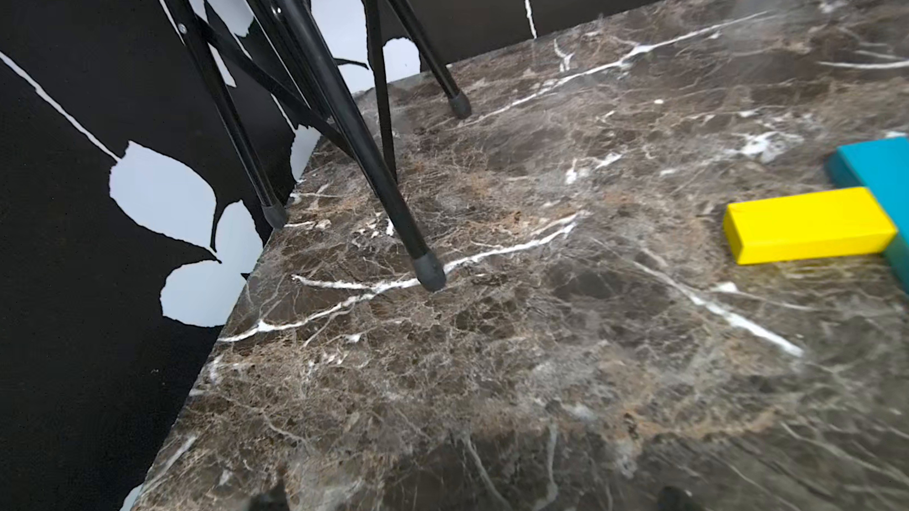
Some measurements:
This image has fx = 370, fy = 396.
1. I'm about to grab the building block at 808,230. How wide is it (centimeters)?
Roughly 3.3 cm.
